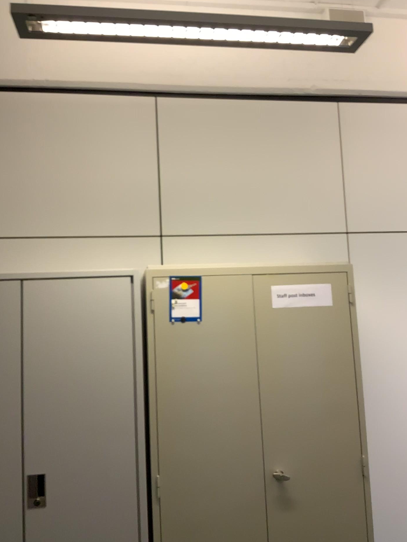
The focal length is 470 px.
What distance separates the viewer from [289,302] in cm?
221

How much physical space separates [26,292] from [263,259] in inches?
50.1

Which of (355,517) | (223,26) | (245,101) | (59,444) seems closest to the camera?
(223,26)

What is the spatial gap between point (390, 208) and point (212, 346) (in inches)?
60.8

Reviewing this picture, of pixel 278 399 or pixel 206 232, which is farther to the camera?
pixel 206 232

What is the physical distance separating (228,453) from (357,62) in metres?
2.44

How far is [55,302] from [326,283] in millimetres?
1250

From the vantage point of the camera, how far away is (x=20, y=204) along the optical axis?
8.39 ft

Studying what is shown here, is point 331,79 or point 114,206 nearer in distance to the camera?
point 114,206

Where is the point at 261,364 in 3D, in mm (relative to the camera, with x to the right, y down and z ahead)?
(264, 427, 2159)

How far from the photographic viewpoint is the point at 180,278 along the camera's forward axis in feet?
7.05

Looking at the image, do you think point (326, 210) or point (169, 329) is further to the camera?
point (326, 210)

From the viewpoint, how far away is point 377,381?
2779mm

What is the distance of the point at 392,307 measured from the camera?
2.83m

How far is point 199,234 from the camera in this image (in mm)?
2701

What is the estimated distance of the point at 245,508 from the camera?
2.08 m

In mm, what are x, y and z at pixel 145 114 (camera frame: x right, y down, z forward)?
(-340, -910, 2724)

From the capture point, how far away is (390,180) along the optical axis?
293 cm

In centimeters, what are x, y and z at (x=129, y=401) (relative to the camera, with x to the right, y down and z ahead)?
(-32, 56, 202)

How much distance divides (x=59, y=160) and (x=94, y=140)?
0.23 metres

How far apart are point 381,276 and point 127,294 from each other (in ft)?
5.29

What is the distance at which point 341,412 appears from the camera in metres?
2.19

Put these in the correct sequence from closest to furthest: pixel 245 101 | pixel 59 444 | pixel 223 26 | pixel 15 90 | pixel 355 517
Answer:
1. pixel 223 26
2. pixel 59 444
3. pixel 355 517
4. pixel 15 90
5. pixel 245 101
